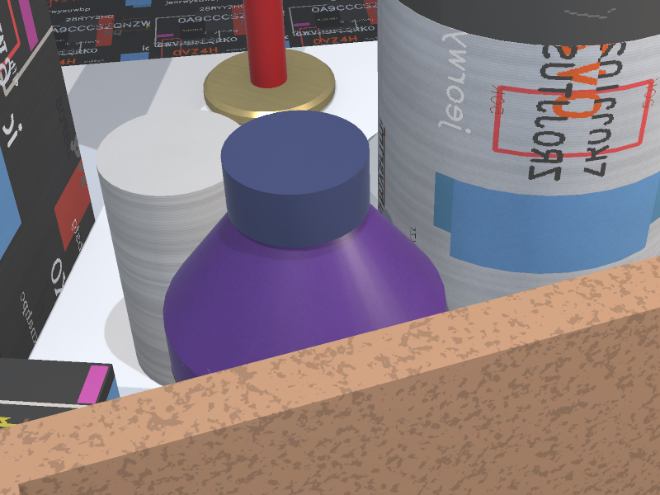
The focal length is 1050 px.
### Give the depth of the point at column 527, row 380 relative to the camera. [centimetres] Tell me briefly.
19.1 cm, roughly.

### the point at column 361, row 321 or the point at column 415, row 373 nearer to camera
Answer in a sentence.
The point at column 415, row 373 is closest.

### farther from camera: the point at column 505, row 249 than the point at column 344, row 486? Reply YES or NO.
YES

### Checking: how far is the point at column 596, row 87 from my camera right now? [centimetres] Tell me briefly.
Close to 21.0 cm.

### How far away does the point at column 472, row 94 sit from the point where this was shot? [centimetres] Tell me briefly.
About 21.7 cm.

